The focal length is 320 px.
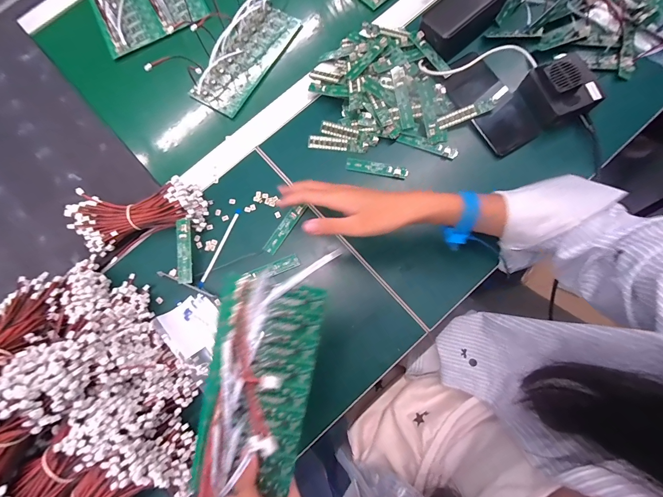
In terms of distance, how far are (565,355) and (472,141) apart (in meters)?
0.283

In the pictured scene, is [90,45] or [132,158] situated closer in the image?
[132,158]

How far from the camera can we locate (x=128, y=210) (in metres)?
0.416

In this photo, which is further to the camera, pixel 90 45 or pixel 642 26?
pixel 90 45

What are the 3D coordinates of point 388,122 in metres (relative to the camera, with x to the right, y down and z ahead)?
(0.076, -0.169, 0.430)

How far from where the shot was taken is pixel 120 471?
0.311 m

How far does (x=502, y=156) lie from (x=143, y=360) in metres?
0.520

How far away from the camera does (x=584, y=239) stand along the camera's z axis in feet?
1.043

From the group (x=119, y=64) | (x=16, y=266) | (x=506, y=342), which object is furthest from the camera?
(x=119, y=64)

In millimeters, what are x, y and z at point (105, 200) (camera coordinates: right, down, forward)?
(-312, -67, 438)

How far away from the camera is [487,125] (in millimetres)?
439

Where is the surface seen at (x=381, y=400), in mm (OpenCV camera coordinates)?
(80, 246, 523)

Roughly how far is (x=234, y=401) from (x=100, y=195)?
355mm

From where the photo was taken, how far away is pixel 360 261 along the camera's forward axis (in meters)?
0.425

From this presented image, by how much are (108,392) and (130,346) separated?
0.066m

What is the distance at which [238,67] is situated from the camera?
0.492 meters

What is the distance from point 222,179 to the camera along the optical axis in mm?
459

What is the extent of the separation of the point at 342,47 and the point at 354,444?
61.9 centimetres

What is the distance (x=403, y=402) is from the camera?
1.594 ft

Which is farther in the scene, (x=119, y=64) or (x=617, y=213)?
(x=119, y=64)

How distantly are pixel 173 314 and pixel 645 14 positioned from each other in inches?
28.84

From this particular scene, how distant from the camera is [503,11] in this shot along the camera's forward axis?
1.519 feet

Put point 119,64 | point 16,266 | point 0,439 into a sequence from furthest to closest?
point 119,64
point 16,266
point 0,439
